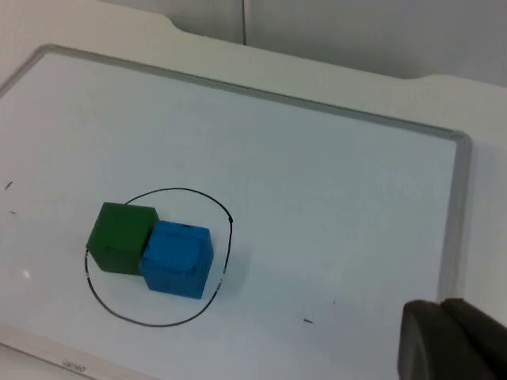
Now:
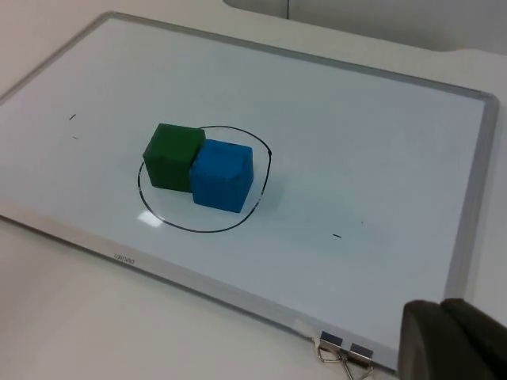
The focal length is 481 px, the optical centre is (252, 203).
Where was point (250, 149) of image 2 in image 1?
[207, 230]
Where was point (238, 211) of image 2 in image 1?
[199, 297]
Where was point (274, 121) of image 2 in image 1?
[234, 178]
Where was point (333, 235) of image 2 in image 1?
[304, 320]
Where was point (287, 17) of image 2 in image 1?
[245, 41]
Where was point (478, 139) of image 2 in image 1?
[452, 190]
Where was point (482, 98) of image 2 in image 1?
[454, 138]
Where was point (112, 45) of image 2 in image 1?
[51, 88]
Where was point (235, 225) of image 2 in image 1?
[196, 314]
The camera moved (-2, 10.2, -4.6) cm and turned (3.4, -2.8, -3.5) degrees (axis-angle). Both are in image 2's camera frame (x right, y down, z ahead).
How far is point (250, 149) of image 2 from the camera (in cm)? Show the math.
Same point in image 1: (207, 230)
Lens distortion: small
Corrected for the turn = (207, 230) rotated by (-3.4, 2.8, 3.5) degrees = (228, 257)
Shift in y = 257 - 149 = 108 px
Pixels from centre = 257 - 203 = 54 px
Depth = (focal length × move down - pixels from centre × move ahead) / shift = (481 × 10.2 - 54 × (-4.6)) / 108 = (4906.2 - (-248.4)) / 108 = 5154.6 / 108 = 47.7 cm
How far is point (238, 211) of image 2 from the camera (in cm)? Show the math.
Same point in image 1: (199, 297)
Lens distortion: small
Corrected for the turn = (199, 297) rotated by (-3.4, 2.8, 3.5) degrees = (216, 324)
Shift in y = 324 - 211 = 113 px
Pixels from centre = 324 - 203 = 121 px
Depth = (focal length × move down - pixels from centre × move ahead) / shift = (481 × 10.2 - 121 × (-4.6)) / 113 = (4906.2 - (-556.6)) / 113 = 5462.8 / 113 = 48.3 cm
